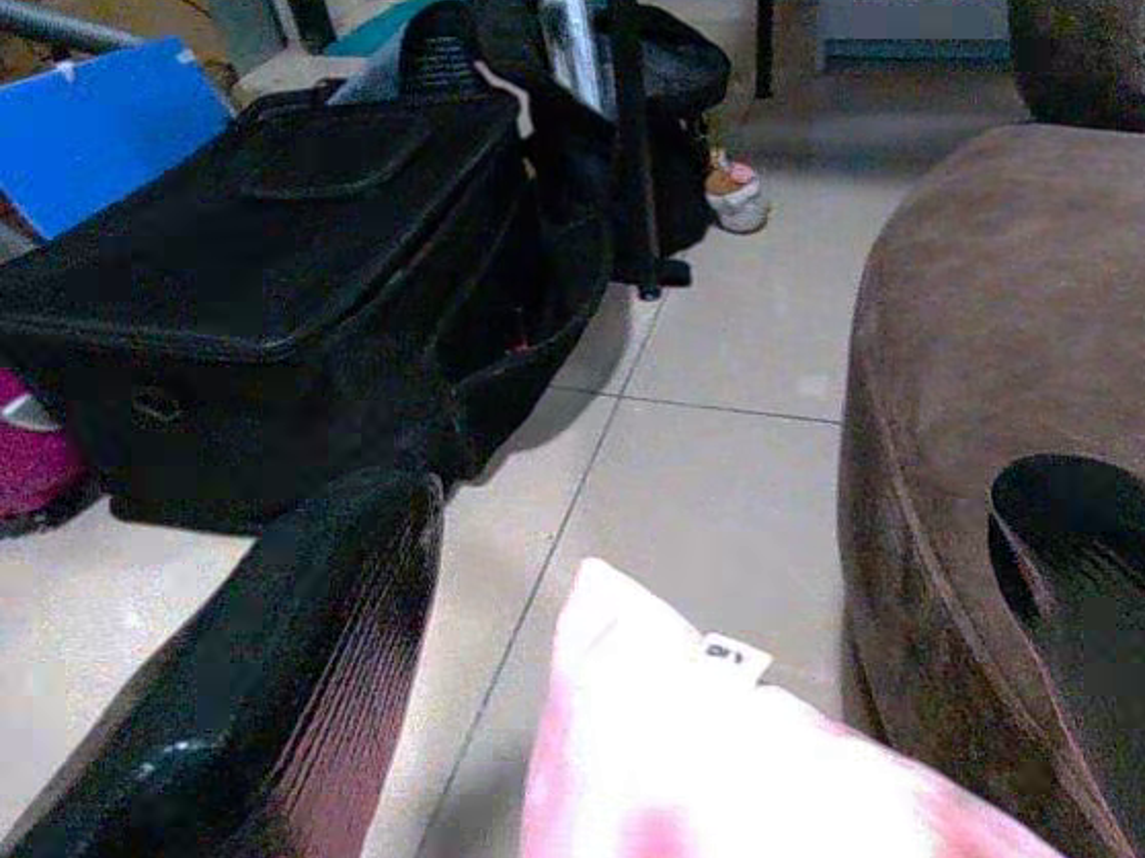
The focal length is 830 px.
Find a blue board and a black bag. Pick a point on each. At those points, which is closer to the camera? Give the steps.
Blue board: at (93, 126), depth ≈ 90.8 cm
Black bag: at (339, 294), depth ≈ 63.1 cm
Comparison: 63.1 < 90.8
Answer: black bag
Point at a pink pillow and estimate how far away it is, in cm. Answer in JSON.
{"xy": [694, 797], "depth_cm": 23.9}
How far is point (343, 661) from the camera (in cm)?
6.9
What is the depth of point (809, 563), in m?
0.70
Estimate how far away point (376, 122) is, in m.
0.90
